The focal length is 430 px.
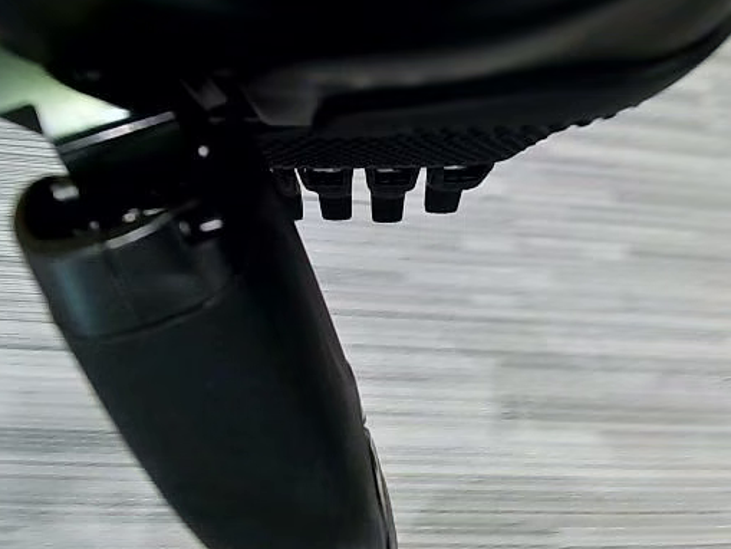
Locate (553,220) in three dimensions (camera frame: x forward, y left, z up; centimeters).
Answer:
(79.3, -34.1, 9.7)

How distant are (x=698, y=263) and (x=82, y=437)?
1030 millimetres

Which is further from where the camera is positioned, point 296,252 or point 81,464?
point 81,464

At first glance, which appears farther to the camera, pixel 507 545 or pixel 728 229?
pixel 728 229

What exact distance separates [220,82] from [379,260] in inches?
26.23

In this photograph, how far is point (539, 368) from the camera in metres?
0.673

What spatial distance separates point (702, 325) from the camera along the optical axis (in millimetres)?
733

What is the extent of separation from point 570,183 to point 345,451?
2.873 feet

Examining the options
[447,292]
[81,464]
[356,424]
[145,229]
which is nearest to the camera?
[145,229]

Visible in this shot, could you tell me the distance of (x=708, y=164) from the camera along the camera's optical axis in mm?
875

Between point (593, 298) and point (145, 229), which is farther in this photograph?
point (593, 298)

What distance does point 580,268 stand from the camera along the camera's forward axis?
0.759 meters

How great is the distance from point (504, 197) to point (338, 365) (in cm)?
79.2

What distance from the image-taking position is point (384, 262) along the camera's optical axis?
2.363 feet

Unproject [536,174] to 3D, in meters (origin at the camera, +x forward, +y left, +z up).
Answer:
(0.832, -0.323, 0.188)

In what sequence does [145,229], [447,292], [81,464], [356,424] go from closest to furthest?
[145,229] → [356,424] → [81,464] → [447,292]

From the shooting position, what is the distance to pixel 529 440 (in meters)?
0.626

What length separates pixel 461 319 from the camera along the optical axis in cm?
69.3

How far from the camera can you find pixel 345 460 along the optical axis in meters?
0.074

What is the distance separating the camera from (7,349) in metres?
0.604

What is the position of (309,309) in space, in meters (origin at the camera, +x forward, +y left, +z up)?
(0.065, 0.009, -0.005)

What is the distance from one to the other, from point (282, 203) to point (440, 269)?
676mm

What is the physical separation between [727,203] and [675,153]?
136 millimetres
